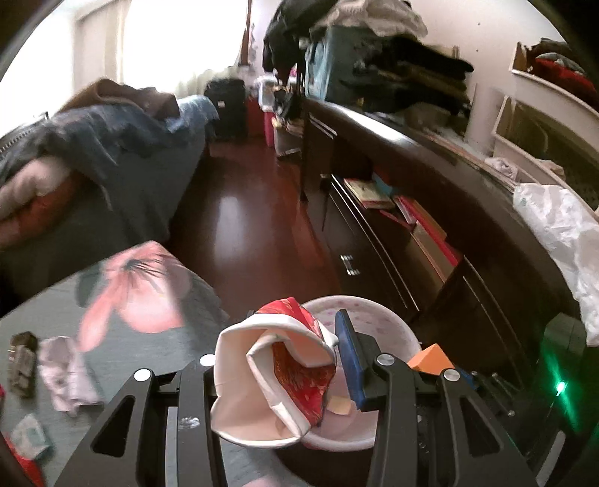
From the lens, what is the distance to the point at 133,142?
0.477 meters

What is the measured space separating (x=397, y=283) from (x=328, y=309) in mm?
215

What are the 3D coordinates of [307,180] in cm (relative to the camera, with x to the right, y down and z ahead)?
(6.1, -40.4, 115.7)

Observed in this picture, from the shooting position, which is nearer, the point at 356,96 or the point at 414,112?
the point at 414,112

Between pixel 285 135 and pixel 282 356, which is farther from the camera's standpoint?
pixel 285 135

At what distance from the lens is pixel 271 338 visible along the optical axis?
7.4 centimetres

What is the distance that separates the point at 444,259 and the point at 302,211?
94.3 cm

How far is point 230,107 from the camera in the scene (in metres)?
1.999

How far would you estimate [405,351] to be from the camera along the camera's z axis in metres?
0.287

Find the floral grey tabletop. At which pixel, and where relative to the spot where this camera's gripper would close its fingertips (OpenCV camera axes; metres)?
(124, 330), offset (-0.176, 0.040, 0.048)

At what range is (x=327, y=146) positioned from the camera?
783mm

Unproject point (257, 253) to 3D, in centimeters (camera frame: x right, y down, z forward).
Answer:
(-17.6, -1.6, 103.9)

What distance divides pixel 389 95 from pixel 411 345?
49.1 cm

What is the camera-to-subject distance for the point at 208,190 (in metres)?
1.441

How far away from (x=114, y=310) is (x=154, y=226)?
60.7 cm

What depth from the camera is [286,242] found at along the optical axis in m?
1.106

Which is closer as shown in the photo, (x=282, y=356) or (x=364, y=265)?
(x=282, y=356)

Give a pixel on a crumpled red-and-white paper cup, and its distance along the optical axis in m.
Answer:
(270, 375), 0.068 m

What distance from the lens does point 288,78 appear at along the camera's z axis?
1.193m
